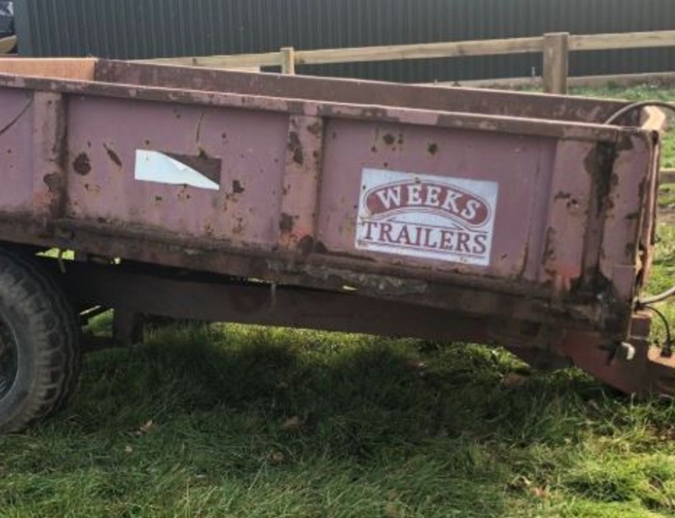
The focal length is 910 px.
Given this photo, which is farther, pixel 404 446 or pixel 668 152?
pixel 668 152

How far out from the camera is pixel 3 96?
12.4 ft

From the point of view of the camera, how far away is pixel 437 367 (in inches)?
186

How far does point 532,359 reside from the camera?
3.86 m

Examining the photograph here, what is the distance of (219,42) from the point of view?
1688cm

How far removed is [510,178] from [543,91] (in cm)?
328

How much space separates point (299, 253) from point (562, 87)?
3576mm

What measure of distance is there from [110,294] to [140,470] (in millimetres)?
924

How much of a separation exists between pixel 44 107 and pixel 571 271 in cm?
216

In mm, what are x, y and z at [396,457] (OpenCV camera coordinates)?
(246, 833, 3839)

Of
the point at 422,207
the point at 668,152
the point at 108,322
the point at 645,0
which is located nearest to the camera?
the point at 422,207

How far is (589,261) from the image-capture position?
3223 millimetres

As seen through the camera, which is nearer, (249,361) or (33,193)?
(33,193)

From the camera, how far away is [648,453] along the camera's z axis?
3.85 metres

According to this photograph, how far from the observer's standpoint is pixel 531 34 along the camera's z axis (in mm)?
16686

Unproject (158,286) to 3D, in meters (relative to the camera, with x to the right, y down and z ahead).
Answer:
(-0.82, 0.13, 4.16)

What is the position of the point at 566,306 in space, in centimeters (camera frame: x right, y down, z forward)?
(81, 17, 328)

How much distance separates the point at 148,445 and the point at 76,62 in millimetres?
2621

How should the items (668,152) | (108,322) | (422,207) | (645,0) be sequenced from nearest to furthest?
(422,207), (108,322), (668,152), (645,0)

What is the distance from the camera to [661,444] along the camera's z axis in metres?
3.91

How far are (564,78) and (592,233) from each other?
11.4 ft

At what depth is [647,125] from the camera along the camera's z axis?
12.2 feet

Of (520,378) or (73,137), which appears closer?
(73,137)
